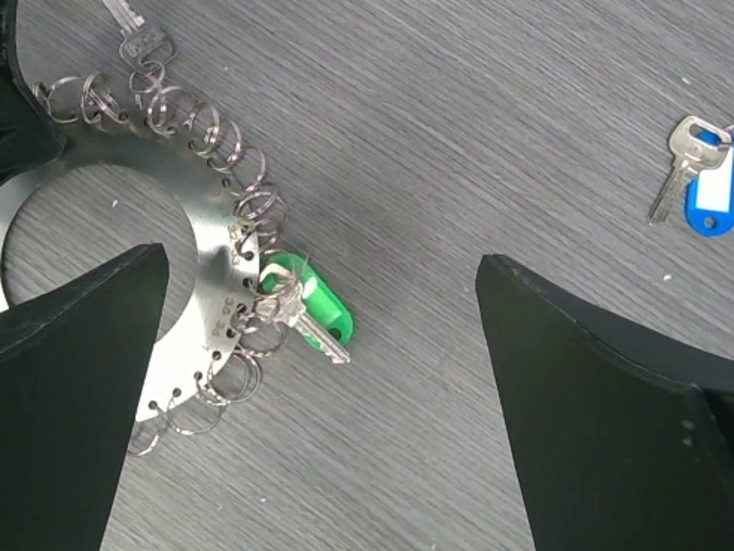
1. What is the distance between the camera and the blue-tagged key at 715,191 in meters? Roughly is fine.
About 0.26 m.
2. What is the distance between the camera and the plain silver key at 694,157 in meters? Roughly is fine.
About 0.26 m.
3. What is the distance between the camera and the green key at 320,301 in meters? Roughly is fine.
About 0.25 m.
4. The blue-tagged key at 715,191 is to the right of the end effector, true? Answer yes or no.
Yes.
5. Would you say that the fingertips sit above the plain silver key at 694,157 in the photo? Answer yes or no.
No.
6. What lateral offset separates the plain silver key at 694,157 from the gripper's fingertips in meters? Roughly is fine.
Right by 0.17 m.
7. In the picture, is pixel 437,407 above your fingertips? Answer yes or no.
No.
